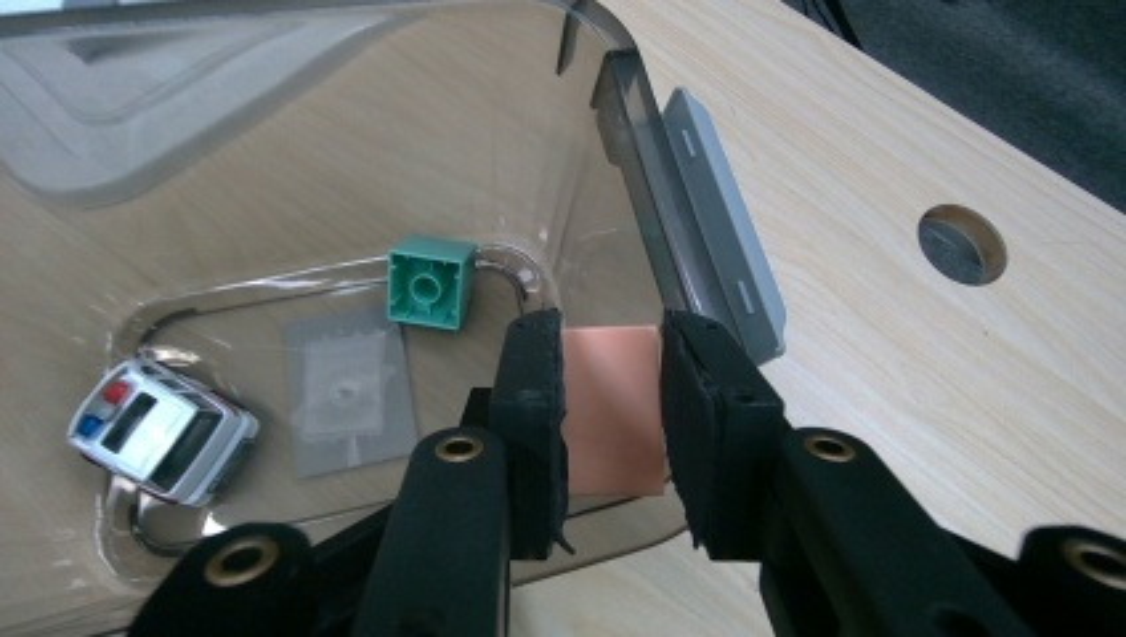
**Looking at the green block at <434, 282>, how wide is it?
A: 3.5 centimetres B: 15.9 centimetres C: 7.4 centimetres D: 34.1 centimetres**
A

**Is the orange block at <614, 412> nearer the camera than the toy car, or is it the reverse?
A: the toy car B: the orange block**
B

